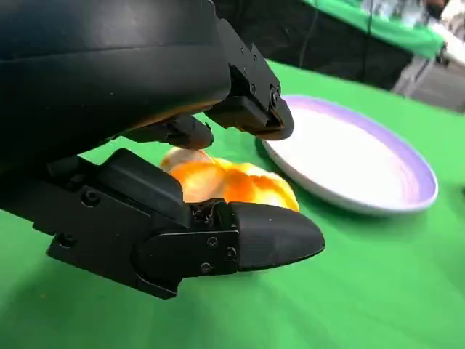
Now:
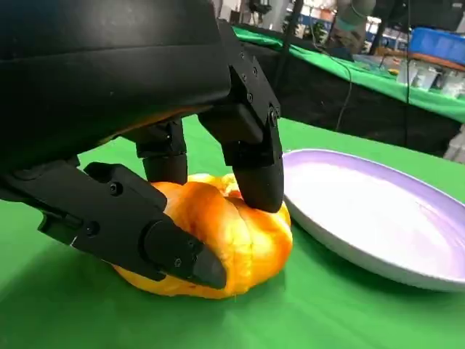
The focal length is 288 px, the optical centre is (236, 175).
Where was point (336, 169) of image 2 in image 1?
[311, 116]
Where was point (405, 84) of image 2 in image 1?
[368, 13]
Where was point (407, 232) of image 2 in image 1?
[369, 172]
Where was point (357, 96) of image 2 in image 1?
[321, 25]
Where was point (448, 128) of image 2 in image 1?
[402, 59]
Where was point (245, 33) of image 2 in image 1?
out of view
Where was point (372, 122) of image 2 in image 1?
[334, 53]
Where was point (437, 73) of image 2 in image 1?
[398, 1]
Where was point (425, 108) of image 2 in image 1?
[384, 39]
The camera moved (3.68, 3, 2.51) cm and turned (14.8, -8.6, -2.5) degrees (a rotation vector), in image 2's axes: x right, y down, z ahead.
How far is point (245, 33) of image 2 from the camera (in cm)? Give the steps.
Match in image 1: out of view, so can't triangulate
Depth: about 93.4 cm
